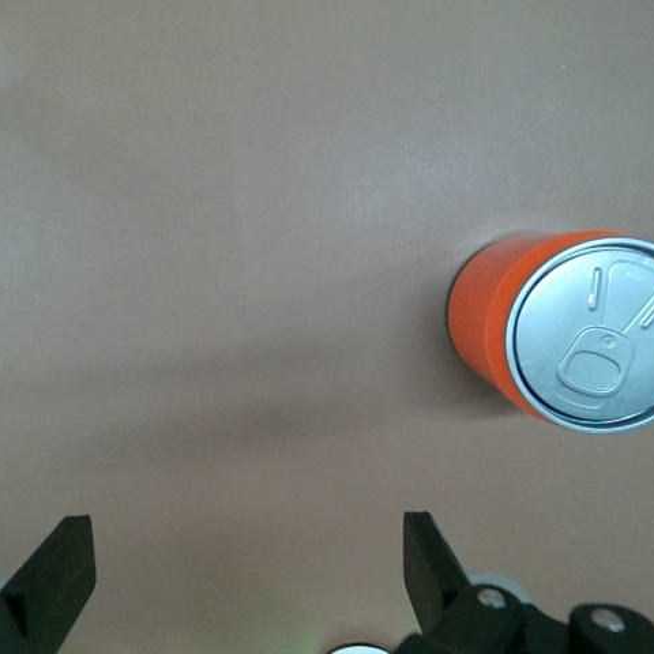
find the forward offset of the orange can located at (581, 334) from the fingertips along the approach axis approx. 10.9 inches
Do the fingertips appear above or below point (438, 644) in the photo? above
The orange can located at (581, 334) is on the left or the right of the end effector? right
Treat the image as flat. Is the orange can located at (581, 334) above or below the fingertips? above
